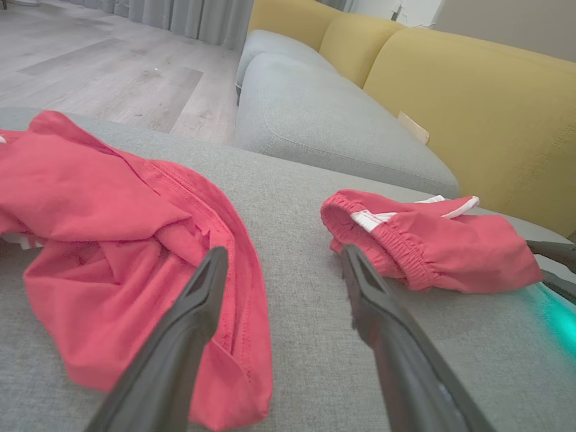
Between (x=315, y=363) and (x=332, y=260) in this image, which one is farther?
(x=332, y=260)

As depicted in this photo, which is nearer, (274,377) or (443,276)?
(274,377)

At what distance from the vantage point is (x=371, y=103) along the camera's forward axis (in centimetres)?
106.1

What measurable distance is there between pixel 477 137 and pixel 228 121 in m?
1.11

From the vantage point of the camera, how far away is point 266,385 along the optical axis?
5.54 inches

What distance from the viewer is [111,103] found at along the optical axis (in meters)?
1.27

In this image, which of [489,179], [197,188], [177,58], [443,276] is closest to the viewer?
[443,276]

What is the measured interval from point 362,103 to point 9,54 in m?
1.70

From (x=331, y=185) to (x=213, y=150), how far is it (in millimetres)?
161

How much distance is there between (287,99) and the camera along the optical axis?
77.6 centimetres

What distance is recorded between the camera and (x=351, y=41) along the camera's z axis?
1.81 metres

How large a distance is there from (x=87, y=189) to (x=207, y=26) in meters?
3.66

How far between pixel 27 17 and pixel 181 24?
146.1 cm

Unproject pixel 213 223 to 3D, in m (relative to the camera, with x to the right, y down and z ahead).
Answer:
(-0.058, 0.006, 0.227)

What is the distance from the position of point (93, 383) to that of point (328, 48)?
8.403 feet

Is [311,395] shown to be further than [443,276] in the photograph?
No

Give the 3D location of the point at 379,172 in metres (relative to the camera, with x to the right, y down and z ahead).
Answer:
(0.207, -0.098, 0.672)

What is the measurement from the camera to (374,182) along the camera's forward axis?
0.48 metres

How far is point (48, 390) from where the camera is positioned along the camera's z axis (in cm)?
13.0

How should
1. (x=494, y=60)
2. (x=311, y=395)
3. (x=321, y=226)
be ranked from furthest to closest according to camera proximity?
(x=494, y=60) → (x=321, y=226) → (x=311, y=395)

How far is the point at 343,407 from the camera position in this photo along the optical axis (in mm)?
167

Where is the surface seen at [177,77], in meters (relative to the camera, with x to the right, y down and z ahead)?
(-0.690, -0.863, 1.839)

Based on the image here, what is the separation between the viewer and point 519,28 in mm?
1098
